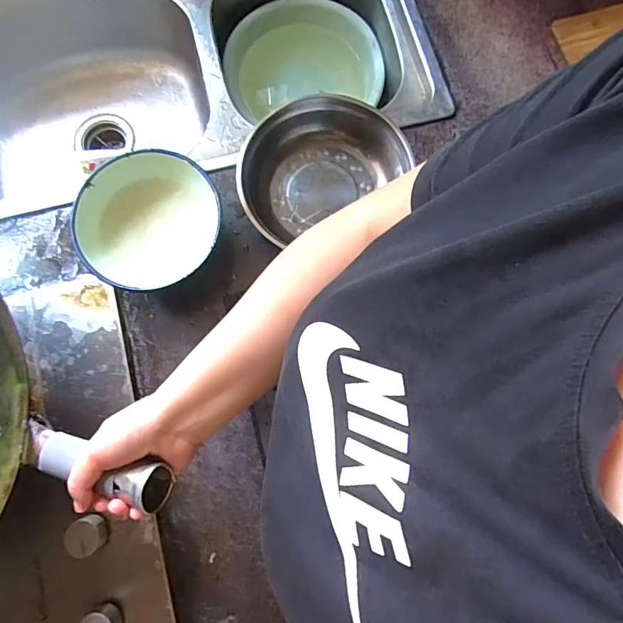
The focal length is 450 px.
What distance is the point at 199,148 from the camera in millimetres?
647

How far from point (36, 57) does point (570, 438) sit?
3.248 ft

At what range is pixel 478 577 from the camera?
0.543ft

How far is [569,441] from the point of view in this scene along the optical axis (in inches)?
6.22

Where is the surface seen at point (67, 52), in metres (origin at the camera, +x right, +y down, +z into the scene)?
(-0.454, -0.480, 0.798)

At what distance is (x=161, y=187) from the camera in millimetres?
582

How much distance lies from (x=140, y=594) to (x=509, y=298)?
0.545 metres

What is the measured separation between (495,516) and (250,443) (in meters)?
0.431

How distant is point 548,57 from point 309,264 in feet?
2.013

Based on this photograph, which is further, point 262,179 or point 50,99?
point 50,99

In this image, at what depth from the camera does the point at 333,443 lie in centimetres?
23.3

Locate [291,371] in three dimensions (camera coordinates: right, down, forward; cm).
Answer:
(-1.3, 3.5, 26.4)

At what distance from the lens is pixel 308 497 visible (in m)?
0.234

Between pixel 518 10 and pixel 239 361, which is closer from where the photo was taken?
pixel 239 361

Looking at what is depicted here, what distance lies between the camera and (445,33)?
0.696 m

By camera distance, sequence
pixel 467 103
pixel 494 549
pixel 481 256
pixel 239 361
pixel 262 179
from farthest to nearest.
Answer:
pixel 467 103, pixel 262 179, pixel 239 361, pixel 481 256, pixel 494 549

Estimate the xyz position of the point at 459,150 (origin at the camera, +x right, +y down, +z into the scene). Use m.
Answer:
(0.085, -0.094, 0.269)

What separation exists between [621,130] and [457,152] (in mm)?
99

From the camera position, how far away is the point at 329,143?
633 mm

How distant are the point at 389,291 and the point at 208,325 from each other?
0.406 m

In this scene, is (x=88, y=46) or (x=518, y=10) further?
(x=88, y=46)

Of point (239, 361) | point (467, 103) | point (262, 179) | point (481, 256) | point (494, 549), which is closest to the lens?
point (494, 549)

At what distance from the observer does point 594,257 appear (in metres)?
0.171
